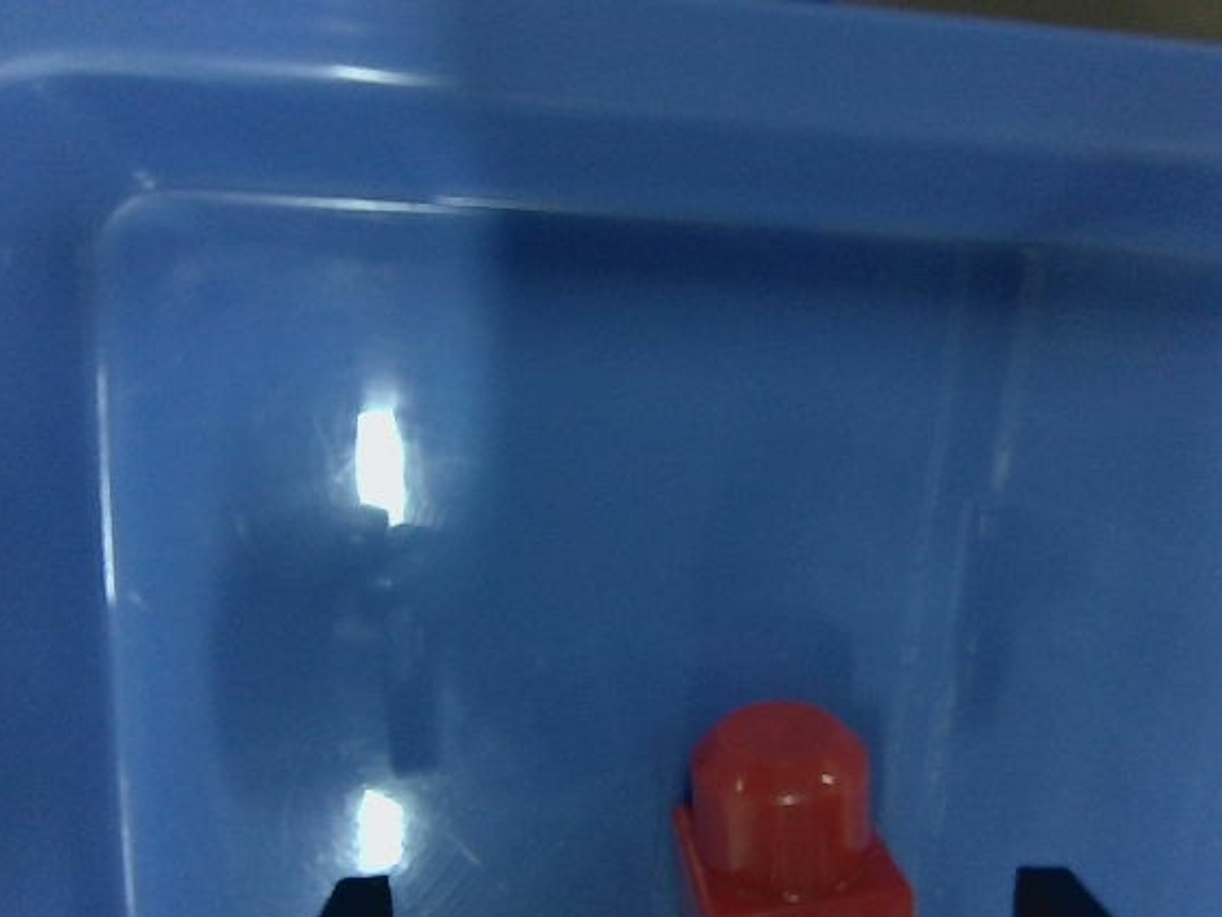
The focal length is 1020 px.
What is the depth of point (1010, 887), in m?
0.191
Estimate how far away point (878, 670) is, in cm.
17.6
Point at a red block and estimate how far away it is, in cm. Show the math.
Pixel: (804, 900)
Edges: (694, 900), (896, 868)
Apparent size = √((896 − 694)² + (900 − 868)²) = 205 px
Actual size ≈ 3.1 cm
Depth = focal length × actual size ÷ apparent size = 1020 × 3.1 ÷ 205 = 15.4 cm
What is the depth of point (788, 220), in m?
0.150
